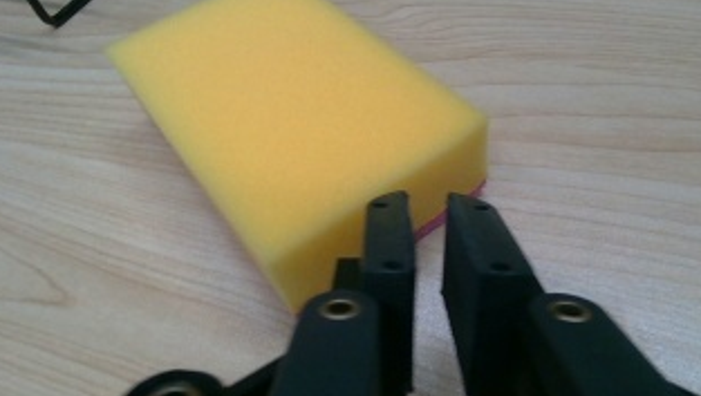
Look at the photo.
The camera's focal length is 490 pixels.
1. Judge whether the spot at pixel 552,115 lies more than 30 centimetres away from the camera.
no
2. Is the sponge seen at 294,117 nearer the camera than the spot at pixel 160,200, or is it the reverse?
the sponge seen at 294,117
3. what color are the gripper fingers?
The gripper fingers are black.
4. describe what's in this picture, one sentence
A black two-finger gripper is in front of a yellow sponge lying on a light wood-grain surface, with a bit of a thin black object at the top left.
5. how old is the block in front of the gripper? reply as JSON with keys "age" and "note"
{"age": null, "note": "can't tell the block's age from a photo"}
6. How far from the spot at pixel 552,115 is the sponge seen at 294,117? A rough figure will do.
9 centimetres
